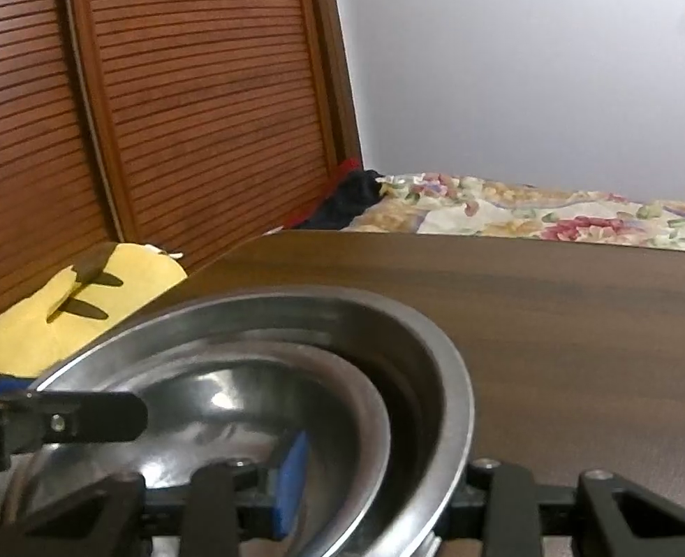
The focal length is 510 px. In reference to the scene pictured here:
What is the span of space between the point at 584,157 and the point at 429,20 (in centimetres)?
84.6

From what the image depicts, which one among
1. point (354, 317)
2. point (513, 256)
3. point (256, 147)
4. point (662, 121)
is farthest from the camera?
point (662, 121)

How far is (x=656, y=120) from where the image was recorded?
64.34 inches

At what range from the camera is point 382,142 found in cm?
233.2

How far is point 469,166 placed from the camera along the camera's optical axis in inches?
84.64

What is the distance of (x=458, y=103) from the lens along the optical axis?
6.750 ft

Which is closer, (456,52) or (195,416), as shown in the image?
(195,416)

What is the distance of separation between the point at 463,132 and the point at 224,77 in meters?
1.31

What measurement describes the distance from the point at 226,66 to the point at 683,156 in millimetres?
1643

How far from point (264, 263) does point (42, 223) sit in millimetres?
539

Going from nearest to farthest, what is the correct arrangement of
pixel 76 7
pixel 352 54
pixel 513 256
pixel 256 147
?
pixel 513 256 → pixel 76 7 → pixel 256 147 → pixel 352 54

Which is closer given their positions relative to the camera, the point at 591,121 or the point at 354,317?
the point at 354,317

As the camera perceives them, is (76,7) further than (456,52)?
No

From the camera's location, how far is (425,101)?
2.13 meters

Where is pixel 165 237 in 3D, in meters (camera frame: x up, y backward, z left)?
(0.083, -0.971, 0.345)

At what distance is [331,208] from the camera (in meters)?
1.27

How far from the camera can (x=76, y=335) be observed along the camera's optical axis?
673 millimetres

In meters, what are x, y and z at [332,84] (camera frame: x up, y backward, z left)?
(0.520, -1.320, 0.031)

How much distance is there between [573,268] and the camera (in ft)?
1.14

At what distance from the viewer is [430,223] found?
3.980 feet

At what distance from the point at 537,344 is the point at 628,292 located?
3.48 inches

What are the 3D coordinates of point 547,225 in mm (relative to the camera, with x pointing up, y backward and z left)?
(131, -1151, -481)

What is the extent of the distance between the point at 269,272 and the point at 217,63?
30.12 inches
